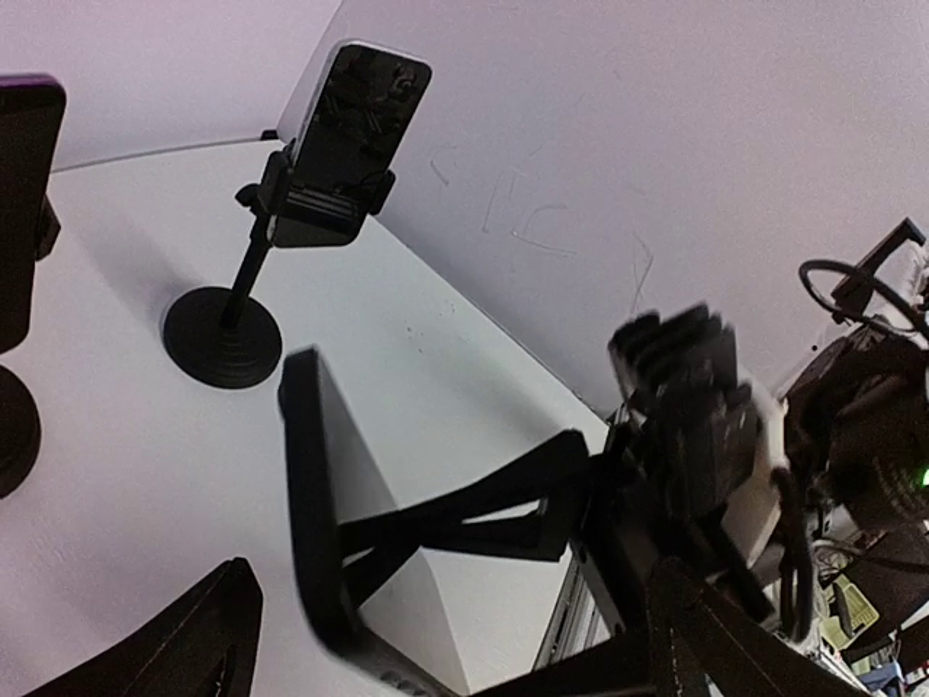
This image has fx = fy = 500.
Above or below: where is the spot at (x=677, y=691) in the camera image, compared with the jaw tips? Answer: Below.
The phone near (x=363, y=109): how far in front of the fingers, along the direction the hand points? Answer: Roughly 9.3 in.
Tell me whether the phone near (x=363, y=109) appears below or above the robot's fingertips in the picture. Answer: Above.
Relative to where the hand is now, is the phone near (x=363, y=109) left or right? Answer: Left.
